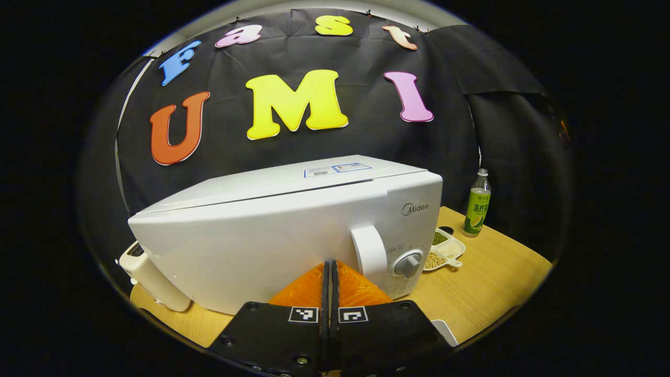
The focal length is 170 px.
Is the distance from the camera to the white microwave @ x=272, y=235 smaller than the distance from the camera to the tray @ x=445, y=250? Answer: Yes
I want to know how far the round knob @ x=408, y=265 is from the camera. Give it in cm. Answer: 15.7 centimeters
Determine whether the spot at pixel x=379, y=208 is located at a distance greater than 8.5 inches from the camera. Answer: No
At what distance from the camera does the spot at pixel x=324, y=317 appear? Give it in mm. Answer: 61 millimeters
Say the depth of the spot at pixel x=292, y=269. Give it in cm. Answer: 13.7 centimeters
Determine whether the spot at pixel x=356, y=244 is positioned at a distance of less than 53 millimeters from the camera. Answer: No
